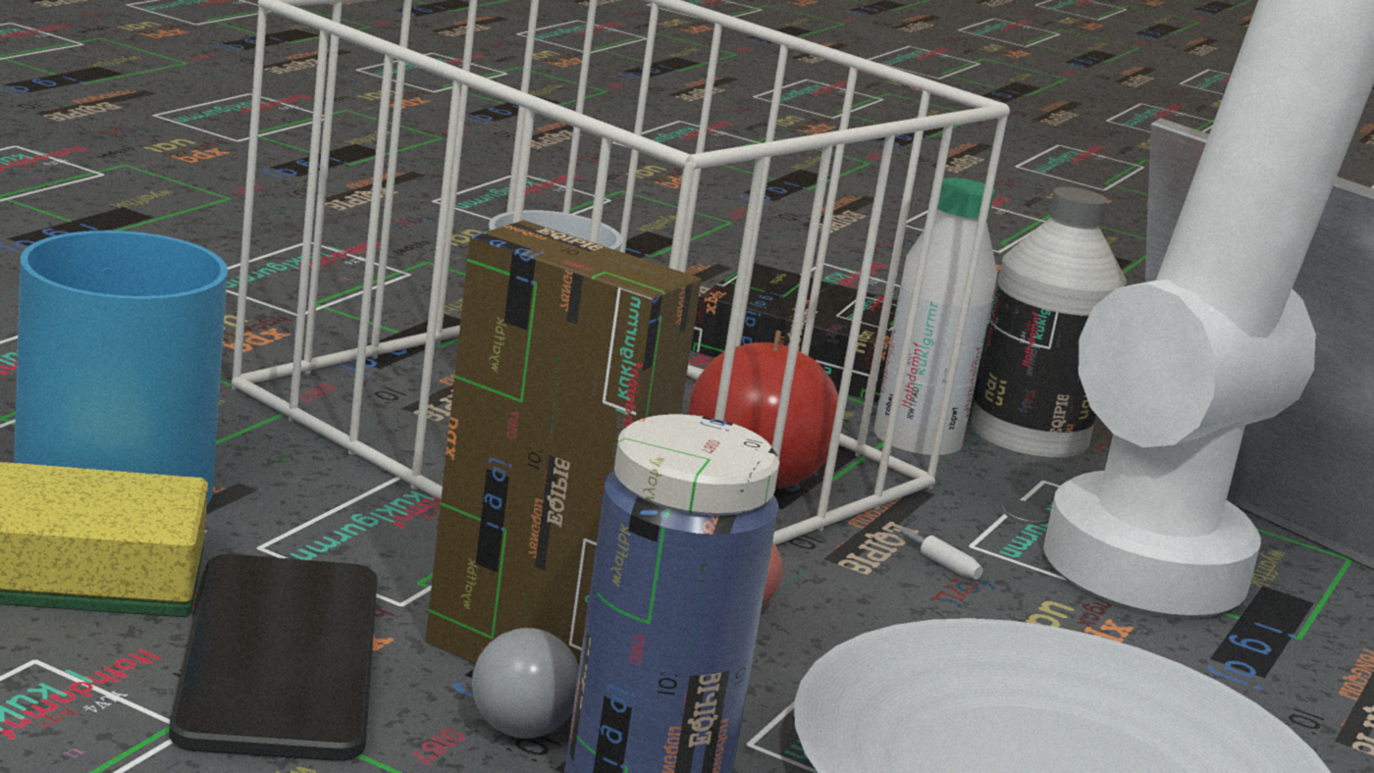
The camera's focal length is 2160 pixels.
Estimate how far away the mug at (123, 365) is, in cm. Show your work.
Actual size ≈ 8.8 cm
Endpoints: (17, 358), (220, 372)
Size in the image = √((220 - 17)² + (372 - 358)²) = 203 px
Depth = focal length · actual size / size in the image = 2160 · 8.8 / 203 = 93.6 cm
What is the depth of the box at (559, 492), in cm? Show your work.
Actual size ≈ 15.9 cm
Endpoints: (544, 629), (587, 240)
Size in the image = √((587 - 544)² + (629 - 240)²) = 391 px
Depth = focal length · actual size / size in the image = 2160 · 15.9 / 391 = 87.8 cm
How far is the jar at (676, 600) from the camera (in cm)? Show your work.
Actual size ≈ 6.2 cm
Endpoints: (591, 588), (760, 612)
Size in the image = √((760 - 591)² + (612 - 588)²) = 171 px
Depth = focal length · actual size / size in the image = 2160 · 6.2 / 171 = 78.3 cm
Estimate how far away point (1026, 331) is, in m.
1.189
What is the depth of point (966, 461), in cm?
118.6
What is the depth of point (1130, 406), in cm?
102.0
